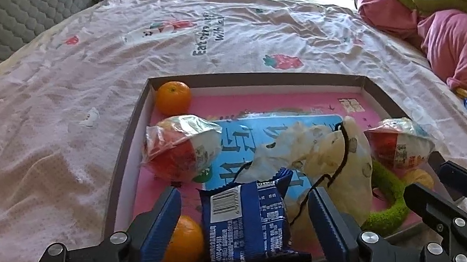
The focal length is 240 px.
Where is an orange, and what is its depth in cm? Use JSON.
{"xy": [173, 100], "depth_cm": 24.1}
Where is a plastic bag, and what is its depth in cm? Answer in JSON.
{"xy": [181, 145], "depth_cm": 16.1}
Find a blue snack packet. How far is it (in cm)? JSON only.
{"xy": [245, 224], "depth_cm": 12.9}
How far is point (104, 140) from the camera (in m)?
0.213
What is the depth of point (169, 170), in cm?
16.3
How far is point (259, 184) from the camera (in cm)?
14.3
